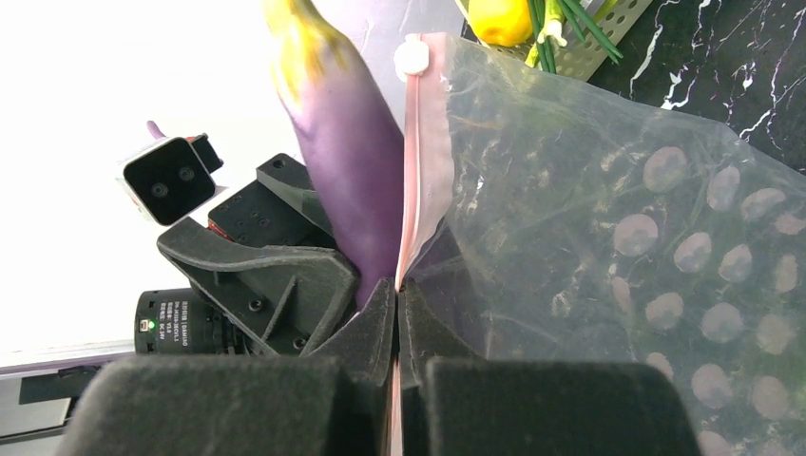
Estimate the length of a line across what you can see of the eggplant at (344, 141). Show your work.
True span ≈ 3.7 cm
Opposite edges: (302, 157), (396, 122)
Span in pixels = √((396 - 302)² + (157 - 122)²) = 100 px
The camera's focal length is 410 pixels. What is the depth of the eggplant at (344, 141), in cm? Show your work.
Depth = focal length · true span / span in pixels = 410 · 3.7 / 100 = 15.2 cm
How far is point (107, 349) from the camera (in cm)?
68.4
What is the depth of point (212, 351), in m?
0.271
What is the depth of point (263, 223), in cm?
24.1
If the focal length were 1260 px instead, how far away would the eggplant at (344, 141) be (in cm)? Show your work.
Depth = focal length · true span / span in pixels = 1260 · 3.7 / 100 = 46.6 cm
